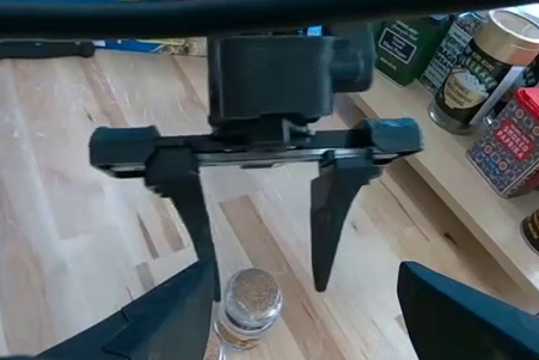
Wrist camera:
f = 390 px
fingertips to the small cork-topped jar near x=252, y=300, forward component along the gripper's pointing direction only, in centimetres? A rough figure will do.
Still 11 cm.
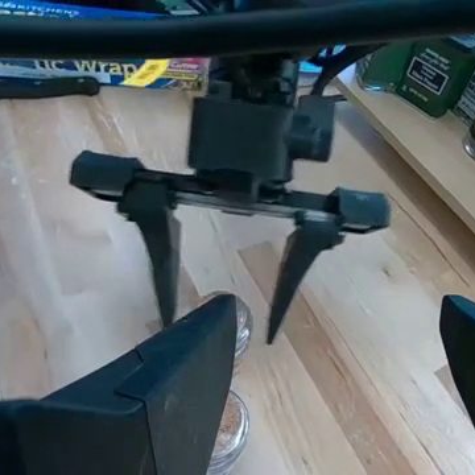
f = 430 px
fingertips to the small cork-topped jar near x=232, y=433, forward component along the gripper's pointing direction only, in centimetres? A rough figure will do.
Still 10 cm.
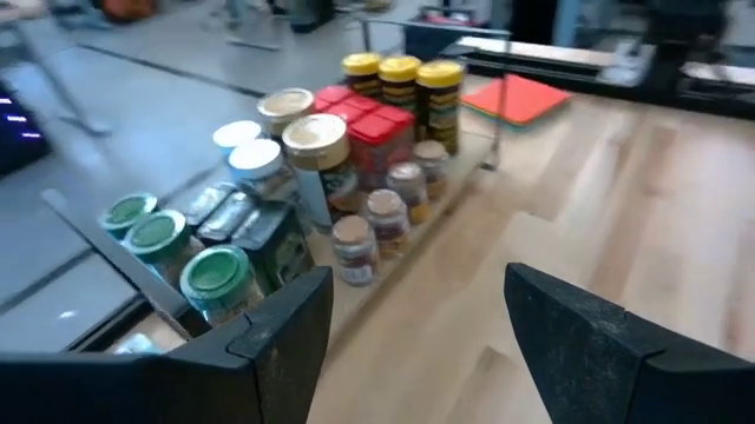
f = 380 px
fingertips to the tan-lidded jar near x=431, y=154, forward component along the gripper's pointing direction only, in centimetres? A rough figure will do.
Still 29 cm.
